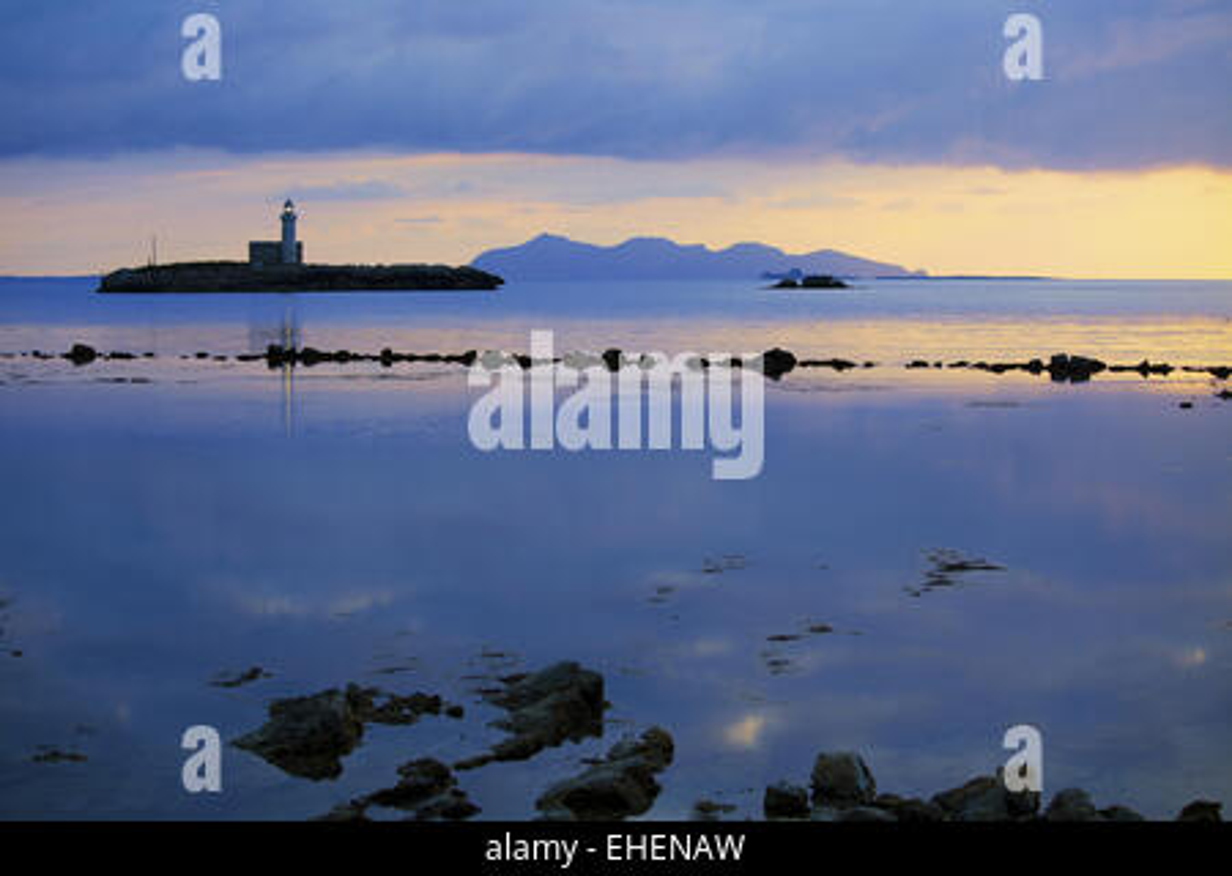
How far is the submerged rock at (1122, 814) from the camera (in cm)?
884.4
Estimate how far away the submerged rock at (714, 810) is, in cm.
935.5
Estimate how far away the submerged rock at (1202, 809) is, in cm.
905.9
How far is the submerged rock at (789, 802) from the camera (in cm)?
924.2
